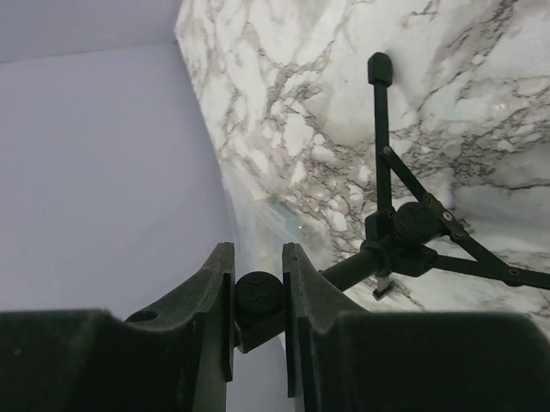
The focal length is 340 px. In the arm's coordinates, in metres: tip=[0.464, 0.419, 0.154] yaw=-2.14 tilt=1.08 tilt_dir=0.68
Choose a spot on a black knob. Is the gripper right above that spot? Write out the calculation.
Black knob: pixel (259, 296)
Where the gripper would land: (459, 177)
Offset right in the image ≈ 0.018 m (measured in the arm's xy plane; from this camera angle, the point appears left of the landing spot)
Offset up in the image ≈ -0.004 m
Image right, in the arm's axes = (cos(yaw), sin(yaw)) = (cos(-2.14), sin(-2.14)) = (-0.539, -0.842)
Image up, in the arm's axes = (-sin(yaw), cos(yaw)) = (0.842, -0.539)
Move = offset right * image right + offset up * image up = 0.018 * (-0.539, -0.842) + (-0.004) * (0.842, -0.539) = (-0.013, -0.013) m
Target = tip + move = (0.464, 0.419) + (-0.013, -0.013) = (0.451, 0.406) m
Distance to move = sqrt((-0.013)^2 + (-0.013)^2) = 0.018 m
Lined up (within 0.02 m)? 0.018 < 0.02, so yes
